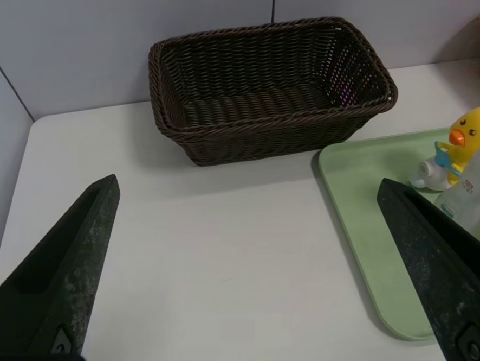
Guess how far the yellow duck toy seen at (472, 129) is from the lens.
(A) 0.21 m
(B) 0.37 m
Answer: B
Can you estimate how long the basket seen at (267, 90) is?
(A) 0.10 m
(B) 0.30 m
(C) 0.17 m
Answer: B
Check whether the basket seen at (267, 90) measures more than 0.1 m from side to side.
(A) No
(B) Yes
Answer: B
